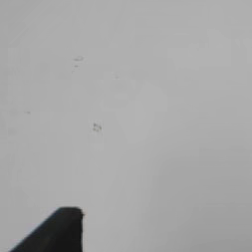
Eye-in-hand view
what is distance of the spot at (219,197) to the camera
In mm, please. 381 millimeters
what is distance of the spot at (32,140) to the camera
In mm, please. 421 millimeters
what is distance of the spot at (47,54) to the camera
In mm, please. 484 millimeters
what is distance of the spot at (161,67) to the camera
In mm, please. 472 millimeters
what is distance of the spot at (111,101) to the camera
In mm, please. 446 millimeters
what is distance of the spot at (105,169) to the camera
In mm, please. 401 millimeters
